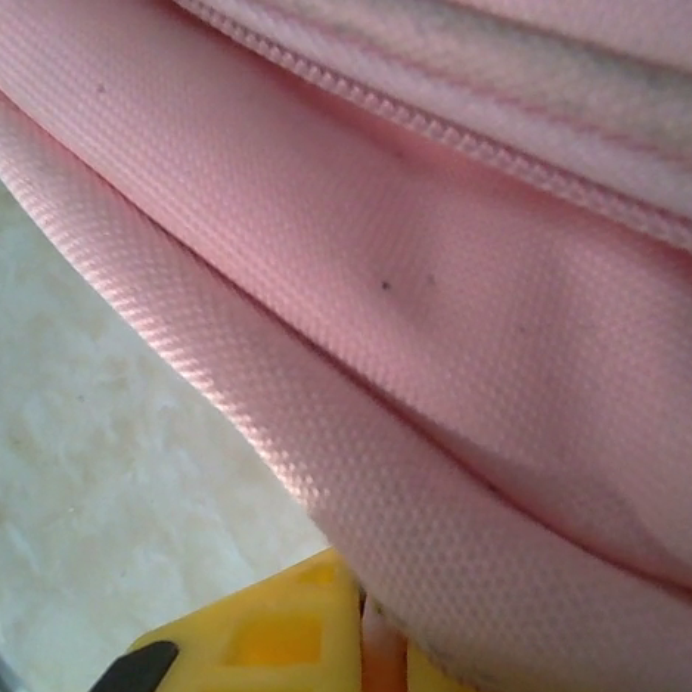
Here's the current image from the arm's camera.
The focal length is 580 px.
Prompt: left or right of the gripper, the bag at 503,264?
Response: right

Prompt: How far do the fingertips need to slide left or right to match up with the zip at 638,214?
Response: 26 mm right

